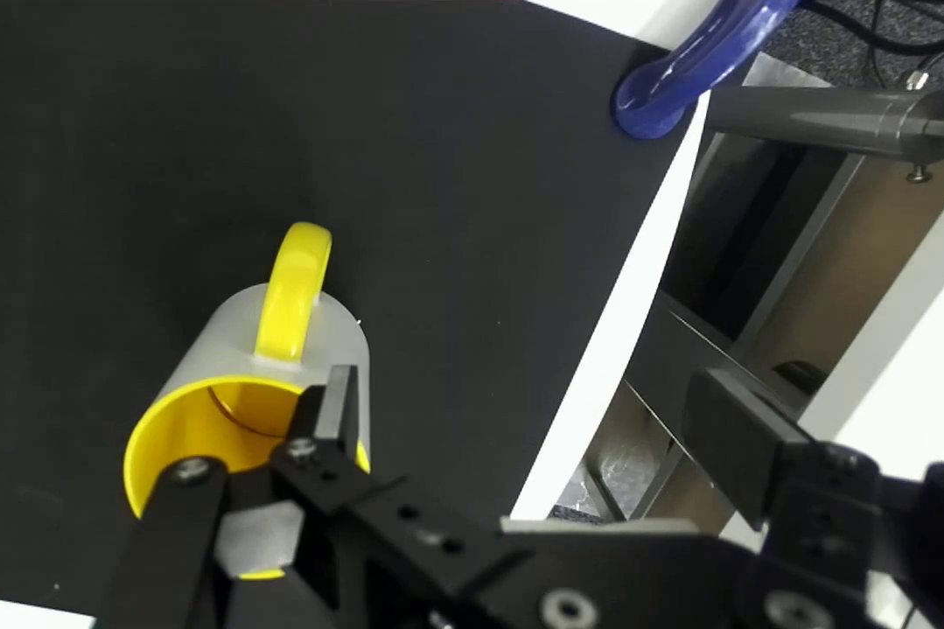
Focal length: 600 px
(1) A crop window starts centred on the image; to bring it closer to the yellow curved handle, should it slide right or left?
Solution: left
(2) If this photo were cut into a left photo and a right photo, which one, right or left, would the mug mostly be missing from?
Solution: right
